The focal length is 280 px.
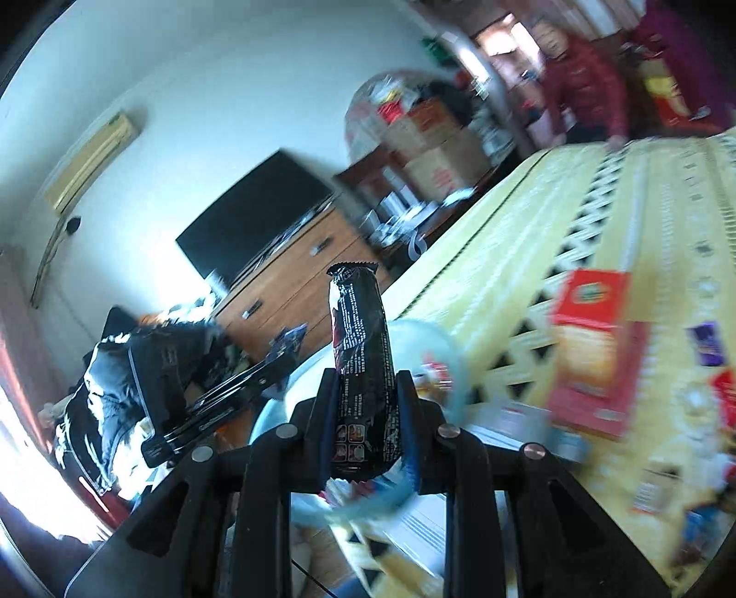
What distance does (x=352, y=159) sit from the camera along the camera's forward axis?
5.318 ft

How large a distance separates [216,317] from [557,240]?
1.282 m

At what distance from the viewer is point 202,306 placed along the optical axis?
4.212 feet

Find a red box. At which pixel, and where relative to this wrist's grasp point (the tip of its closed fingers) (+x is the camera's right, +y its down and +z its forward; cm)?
(590, 340), offset (21.3, -0.4, 7.9)

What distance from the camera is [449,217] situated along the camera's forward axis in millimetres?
1439

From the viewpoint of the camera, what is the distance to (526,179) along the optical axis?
0.825m

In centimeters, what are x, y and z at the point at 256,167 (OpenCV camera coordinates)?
(-64.9, -81.6, 141.5)

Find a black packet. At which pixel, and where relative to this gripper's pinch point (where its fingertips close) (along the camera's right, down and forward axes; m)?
(361, 363), offset (-0.004, -0.014, -0.019)

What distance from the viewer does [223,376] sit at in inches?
47.63

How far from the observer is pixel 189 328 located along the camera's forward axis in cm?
118.6

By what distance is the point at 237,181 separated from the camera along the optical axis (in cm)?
138.6

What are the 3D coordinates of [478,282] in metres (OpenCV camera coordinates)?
(0.247, -0.056, 0.600)

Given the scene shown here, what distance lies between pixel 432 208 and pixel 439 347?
52.90 inches

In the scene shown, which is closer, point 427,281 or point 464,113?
point 427,281

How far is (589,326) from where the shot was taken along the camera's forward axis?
0.202 meters

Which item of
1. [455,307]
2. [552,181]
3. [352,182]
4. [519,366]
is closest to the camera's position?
[519,366]

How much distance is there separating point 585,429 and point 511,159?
6.348 ft

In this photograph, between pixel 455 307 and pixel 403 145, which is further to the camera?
pixel 403 145

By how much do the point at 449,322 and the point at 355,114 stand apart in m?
1.661
